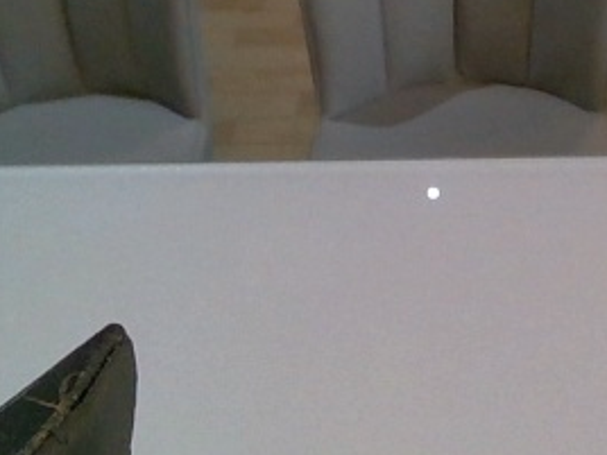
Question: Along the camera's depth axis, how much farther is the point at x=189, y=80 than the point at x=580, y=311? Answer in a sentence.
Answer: Measured from the camera, the point at x=189, y=80 sits behind the point at x=580, y=311 by 723 mm.

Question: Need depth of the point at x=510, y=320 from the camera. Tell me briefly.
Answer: The point at x=510, y=320 is at a depth of 604 mm.

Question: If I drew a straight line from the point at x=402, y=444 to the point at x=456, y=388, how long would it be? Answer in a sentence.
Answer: As the crow flies, the point at x=402, y=444 to the point at x=456, y=388 is 56 mm.

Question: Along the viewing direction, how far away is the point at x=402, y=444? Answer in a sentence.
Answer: The picture puts the point at x=402, y=444 at a depth of 528 mm.

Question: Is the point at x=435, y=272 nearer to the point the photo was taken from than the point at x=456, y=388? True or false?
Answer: False.

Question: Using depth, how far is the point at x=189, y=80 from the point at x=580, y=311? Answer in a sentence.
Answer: The vector from the point at x=189, y=80 to the point at x=580, y=311 has a length of 849 mm.

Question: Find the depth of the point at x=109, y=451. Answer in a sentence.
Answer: Judging by eye, the point at x=109, y=451 is 97 mm from the camera.

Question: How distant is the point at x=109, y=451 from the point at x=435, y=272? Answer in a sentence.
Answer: distance from the point at x=435, y=272 to the point at x=109, y=451 is roughly 566 mm

